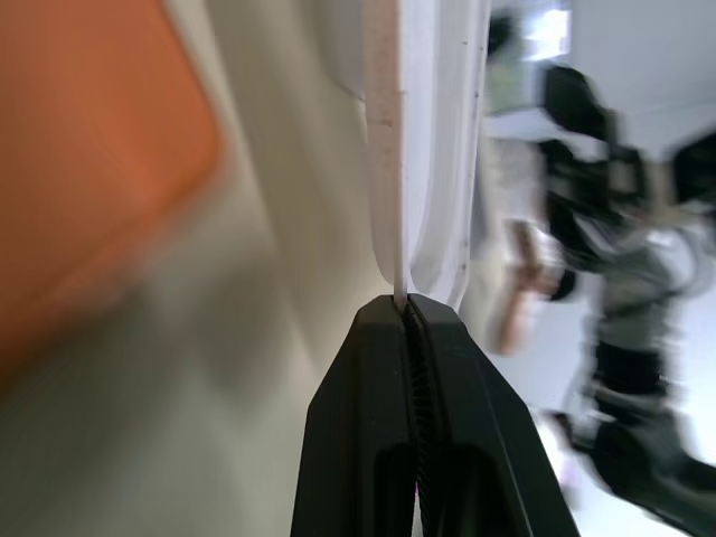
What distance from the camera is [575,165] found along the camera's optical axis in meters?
0.289

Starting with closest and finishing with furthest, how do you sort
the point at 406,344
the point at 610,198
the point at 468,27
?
the point at 406,344 → the point at 468,27 → the point at 610,198

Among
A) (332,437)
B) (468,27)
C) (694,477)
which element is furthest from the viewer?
(694,477)

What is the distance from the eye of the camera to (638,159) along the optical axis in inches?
10.82

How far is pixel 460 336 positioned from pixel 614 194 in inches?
10.07

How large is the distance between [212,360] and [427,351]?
6.8cm

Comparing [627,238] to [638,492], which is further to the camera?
[638,492]

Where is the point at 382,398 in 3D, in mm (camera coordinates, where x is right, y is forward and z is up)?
(3, 64, -19)

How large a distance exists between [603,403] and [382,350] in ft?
1.393

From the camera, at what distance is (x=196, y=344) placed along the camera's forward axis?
113 millimetres

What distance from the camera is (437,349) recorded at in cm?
7.2

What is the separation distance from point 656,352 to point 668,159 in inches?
7.55

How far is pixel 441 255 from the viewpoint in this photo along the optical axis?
151 millimetres

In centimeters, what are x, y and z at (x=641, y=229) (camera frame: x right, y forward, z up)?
(18.3, 28.1, 2.6)

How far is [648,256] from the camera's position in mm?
334

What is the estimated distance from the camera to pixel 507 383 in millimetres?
68

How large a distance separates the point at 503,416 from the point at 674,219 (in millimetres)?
289

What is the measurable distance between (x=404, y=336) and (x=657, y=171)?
277 millimetres

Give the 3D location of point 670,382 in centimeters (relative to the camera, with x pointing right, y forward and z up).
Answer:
(28.5, 39.6, -10.2)

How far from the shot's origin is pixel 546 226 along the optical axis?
0.977ft

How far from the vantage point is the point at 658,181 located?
27.3cm

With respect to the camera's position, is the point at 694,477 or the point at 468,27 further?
the point at 694,477

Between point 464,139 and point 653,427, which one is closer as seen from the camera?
point 464,139
